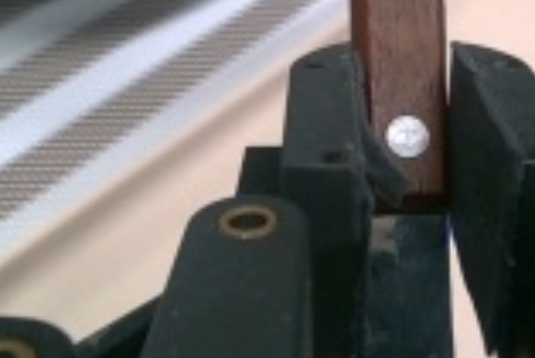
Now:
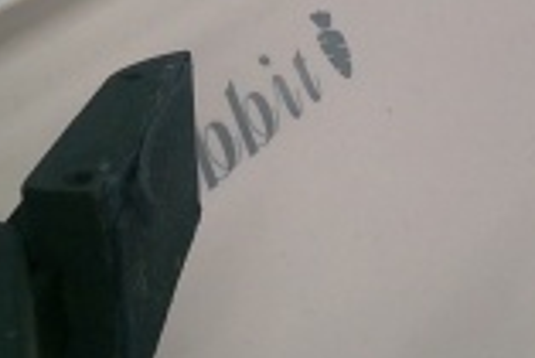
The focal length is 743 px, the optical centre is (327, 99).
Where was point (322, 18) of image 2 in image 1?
hidden
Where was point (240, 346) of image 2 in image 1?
out of view
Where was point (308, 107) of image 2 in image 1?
hidden
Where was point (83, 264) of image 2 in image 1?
on the gripper
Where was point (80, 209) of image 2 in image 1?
on the gripper
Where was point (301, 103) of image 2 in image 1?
hidden
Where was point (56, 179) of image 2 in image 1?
on the gripper
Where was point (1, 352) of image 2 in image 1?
on the gripper
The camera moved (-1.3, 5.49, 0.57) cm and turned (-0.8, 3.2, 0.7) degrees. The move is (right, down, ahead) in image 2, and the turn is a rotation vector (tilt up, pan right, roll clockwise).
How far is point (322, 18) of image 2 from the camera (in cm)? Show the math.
In image 1: hidden, so can't triangulate
Depth by eye ≈ 20.0 cm
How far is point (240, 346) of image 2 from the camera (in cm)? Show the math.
In image 1: out of view, so can't triangulate
Depth by eye ≈ 15.2 cm
